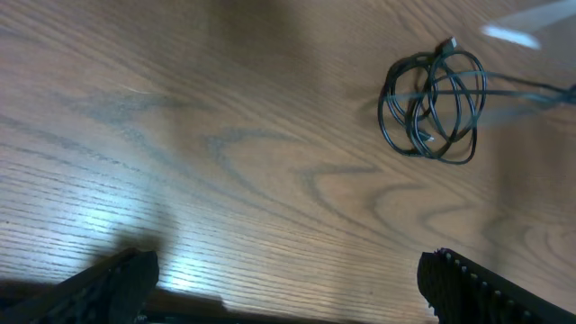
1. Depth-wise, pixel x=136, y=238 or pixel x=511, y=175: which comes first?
Pixel x=136, y=238 is nearer.
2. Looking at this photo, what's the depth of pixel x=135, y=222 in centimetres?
I'd say 27.0 centimeters.
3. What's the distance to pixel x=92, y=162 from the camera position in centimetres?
Somewhere near 25.3 centimeters.
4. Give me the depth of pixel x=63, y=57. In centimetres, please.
The camera is 23.9 centimeters from pixel x=63, y=57.
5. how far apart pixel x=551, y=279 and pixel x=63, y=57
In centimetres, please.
80.7 centimeters
